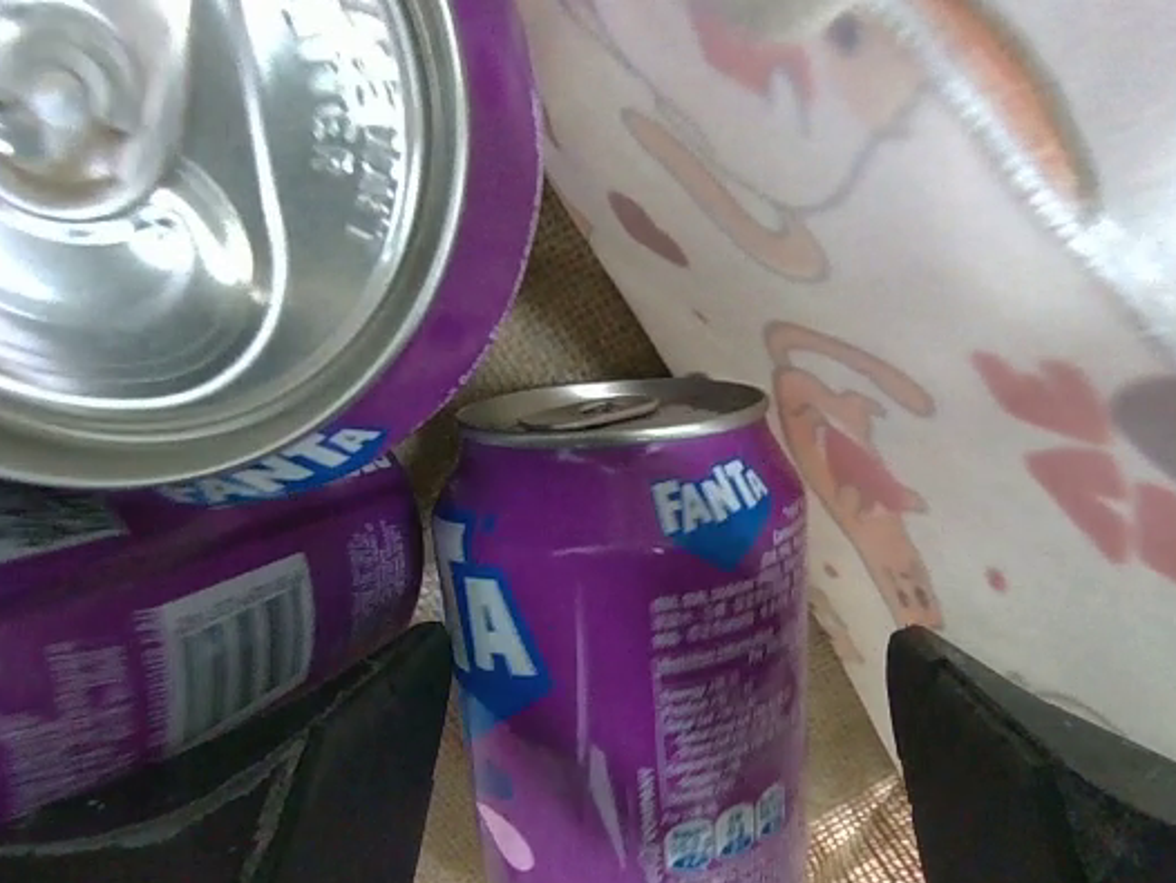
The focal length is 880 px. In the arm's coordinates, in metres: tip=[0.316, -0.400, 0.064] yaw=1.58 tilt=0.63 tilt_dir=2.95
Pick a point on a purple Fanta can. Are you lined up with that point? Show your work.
Purple Fanta can: at (636, 741)
Where the gripper would land if it went straight down: (672, 650)
Error right in the picture ≈ -0.008 m
Error up in the picture ≈ -0.004 m
Picture right, in the arm's axes = (cos(yaw), sin(yaw)) = (cos(1.58), sin(1.58)) = (-0.009, 1.000)
Picture up, in the arm's axes = (-sin(yaw), cos(yaw)) = (-1.000, -0.009)
Move = error right × picture right + error up × picture up = -0.008 × (-0.009, 1.000) + (-0.004) × (-1.000, -0.009) = (0.004, -0.008) m
Goal = tip + move = (0.316, -0.400) + (0.004, -0.008) = (0.320, -0.408) m
Distance to move = √(0.004² + (-0.008)²) = 0.009 m
Lined up (within 0.02 m)? 0.009 < 0.02, so yes
